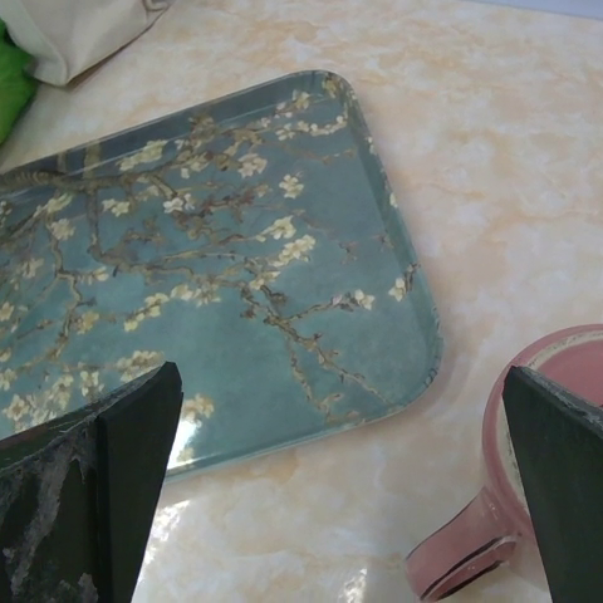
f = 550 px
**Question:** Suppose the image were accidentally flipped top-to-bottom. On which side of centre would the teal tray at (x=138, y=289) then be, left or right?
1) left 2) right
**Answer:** 1)

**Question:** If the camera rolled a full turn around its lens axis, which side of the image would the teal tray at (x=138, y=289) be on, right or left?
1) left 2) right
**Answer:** 1)

